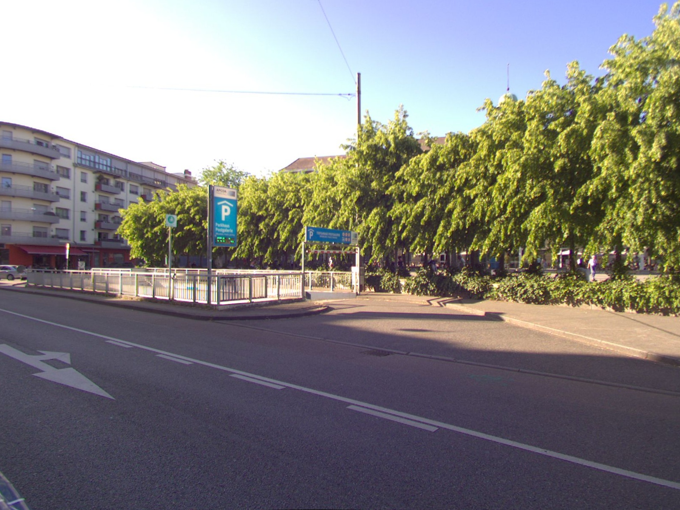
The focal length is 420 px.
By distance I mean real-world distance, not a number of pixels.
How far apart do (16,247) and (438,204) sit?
179ft

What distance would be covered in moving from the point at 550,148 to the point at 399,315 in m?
6.92

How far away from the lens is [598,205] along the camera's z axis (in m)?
13.1

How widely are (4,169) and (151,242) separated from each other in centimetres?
3041

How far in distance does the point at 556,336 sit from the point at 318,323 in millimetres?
5549

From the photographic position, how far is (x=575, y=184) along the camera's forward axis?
13.3 metres

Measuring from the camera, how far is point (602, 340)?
8456 mm

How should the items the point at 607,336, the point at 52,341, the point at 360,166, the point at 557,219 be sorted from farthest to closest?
1. the point at 360,166
2. the point at 557,219
3. the point at 607,336
4. the point at 52,341

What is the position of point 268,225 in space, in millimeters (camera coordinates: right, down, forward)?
(-4714, -1918, 27846)

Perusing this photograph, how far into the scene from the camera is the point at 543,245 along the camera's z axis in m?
14.4

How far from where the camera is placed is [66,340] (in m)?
8.13

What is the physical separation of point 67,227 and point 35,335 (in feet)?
193

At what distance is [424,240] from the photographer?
680 inches

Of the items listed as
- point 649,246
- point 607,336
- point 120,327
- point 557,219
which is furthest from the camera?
point 557,219

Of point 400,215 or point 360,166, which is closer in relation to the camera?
point 400,215

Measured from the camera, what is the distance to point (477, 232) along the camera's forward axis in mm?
16099

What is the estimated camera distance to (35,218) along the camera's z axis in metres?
51.5

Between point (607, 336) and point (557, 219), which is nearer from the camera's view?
point (607, 336)

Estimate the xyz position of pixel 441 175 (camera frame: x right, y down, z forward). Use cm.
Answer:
(398, -305, 1695)

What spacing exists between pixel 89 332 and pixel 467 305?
11098mm

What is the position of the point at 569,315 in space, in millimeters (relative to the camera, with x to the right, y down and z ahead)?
(6139, 1593, 11740)

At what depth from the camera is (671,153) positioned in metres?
10.8

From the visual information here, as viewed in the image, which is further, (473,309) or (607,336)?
(473,309)
